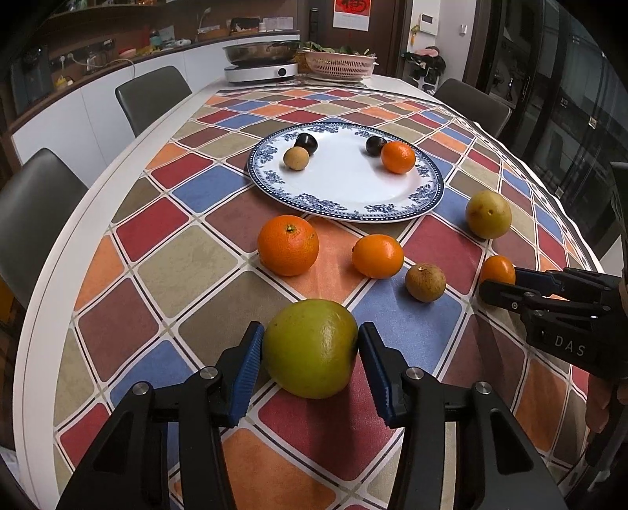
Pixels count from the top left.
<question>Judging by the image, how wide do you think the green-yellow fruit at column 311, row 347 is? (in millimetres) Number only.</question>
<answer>43</answer>
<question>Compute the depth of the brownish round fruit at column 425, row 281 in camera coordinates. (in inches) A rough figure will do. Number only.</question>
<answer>6</answer>
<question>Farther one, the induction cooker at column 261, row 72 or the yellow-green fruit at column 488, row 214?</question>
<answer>induction cooker</answer>
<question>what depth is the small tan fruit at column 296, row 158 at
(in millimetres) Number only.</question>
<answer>227</answer>
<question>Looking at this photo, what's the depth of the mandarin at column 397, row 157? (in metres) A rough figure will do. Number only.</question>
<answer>0.23</answer>
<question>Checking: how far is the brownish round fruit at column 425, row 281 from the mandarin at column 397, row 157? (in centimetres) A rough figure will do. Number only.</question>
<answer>16</answer>
